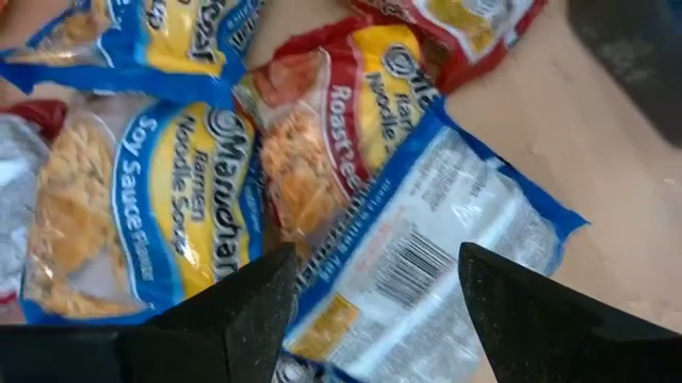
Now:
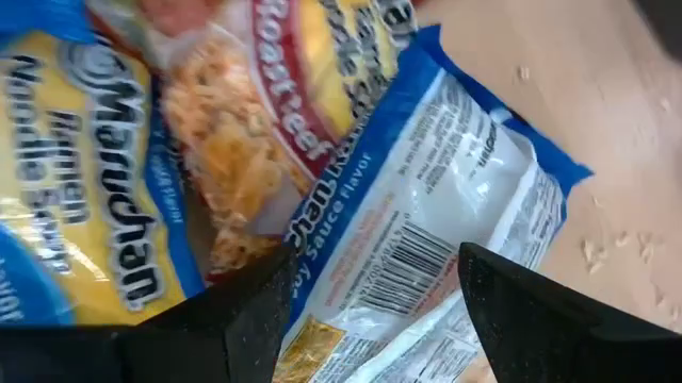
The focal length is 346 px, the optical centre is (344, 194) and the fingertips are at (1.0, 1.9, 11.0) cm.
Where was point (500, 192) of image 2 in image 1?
[487, 216]
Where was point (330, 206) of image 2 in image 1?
[359, 215]
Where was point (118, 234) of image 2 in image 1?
[219, 234]
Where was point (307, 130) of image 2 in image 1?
[355, 174]
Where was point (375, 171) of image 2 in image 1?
[393, 191]
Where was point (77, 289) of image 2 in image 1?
[185, 268]
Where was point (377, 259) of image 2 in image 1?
[390, 256]
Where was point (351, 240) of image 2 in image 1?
[371, 240]
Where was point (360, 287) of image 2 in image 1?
[376, 276]
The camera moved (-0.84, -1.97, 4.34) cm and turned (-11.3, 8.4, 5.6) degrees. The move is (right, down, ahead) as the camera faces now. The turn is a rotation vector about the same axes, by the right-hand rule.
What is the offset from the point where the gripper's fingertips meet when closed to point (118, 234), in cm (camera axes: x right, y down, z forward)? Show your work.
In image 1: (219, 234)
Lens distortion: small
Corrected for the turn = (219, 234) rotated by (11.3, -8.4, -5.6) degrees = (161, 181)
Disparity in y = 181 - 234 = -53 px
Pixels from centre = 181 - 194 = -13 px
Depth = (focal length * move down - pixels from centre * move ahead) / disparity = (346 * (-1.97) - (-13) * 4.34) / (-53) = (-681.62 - (-56.42)) / (-53) = -625.2 / (-53) = 11.8 cm
Right of the camera = (x - centre x) * depth / focal length = (118 - 344) * 11.8 / 346 = -7.7 cm
Down from the camera = (y - centre y) * depth / focal length = (234 - 194) * 11.8 / 346 = 1.4 cm
Offset = (right, down, depth) - fingertips = (-7.7, 1.4, 11.8) - (1.0, 1.9, 11.0) = (-8.7, -0.5, 0.8) cm
Between the fingers? no
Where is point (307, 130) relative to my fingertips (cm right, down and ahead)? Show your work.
In image 1: (355, 174)
Lens distortion: small
Corrected for the turn = (355, 174) rotated by (11.3, -8.4, -5.6) degrees = (298, 105)
Disparity in y = 105 - 130 = -25 px
Pixels from centre = 105 - 194 = -89 px
Depth = (focal length * move down - pixels from centre * move ahead) / disparity = (346 * (-1.97) - (-89) * 4.34) / (-25) = (-681.62 - (-386.26)) / (-25) = -295.36 / (-25) = 11.8 cm
Right of the camera = (x - centre x) * depth / focal length = (307 - 344) * 11.8 / 346 = -1.3 cm
Down from the camera = (y - centre y) * depth / focal length = (130 - 194) * 11.8 / 346 = -2.2 cm
Offset = (right, down, depth) - fingertips = (-1.3, -2.2, 11.8) - (1.0, 1.9, 11.0) = (-2.3, -4.1, 0.8) cm
Between the fingers? no
